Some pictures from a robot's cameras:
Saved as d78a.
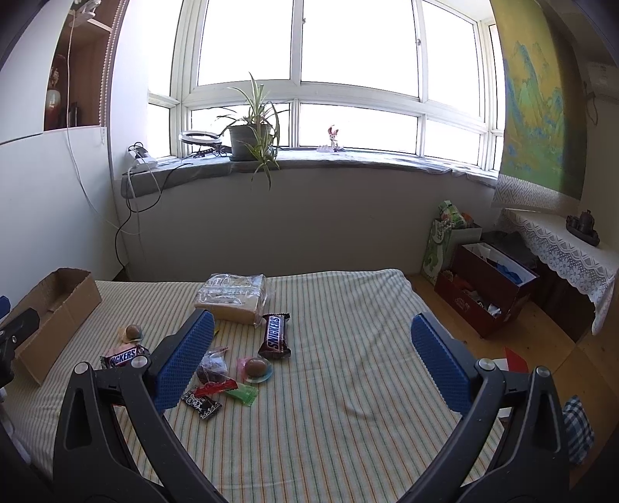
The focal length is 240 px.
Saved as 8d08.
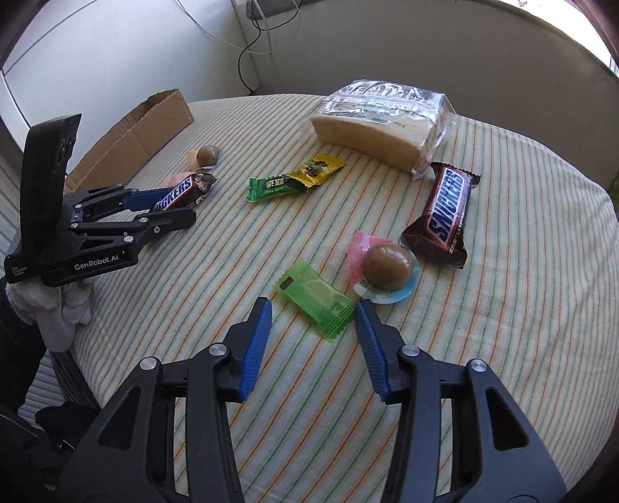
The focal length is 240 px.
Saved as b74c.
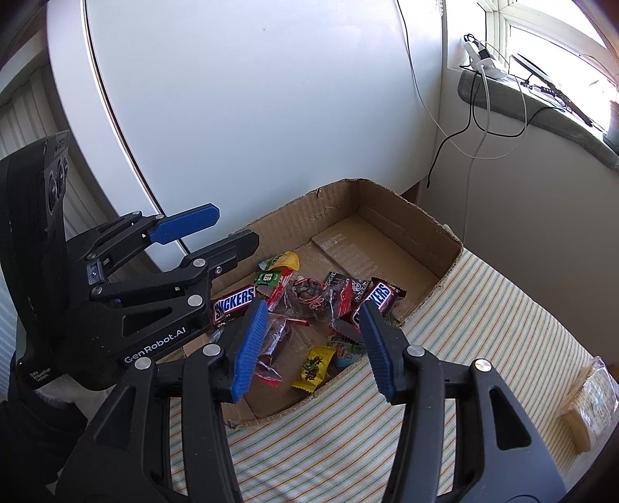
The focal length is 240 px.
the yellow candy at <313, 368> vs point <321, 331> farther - point <321, 331>
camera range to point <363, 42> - 245 mm
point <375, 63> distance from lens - 281 mm
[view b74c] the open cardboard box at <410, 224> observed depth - 255 mm
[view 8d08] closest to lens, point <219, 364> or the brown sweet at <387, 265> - point <219, 364>
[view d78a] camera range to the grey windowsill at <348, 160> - 709 mm
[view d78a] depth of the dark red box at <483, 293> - 630 mm
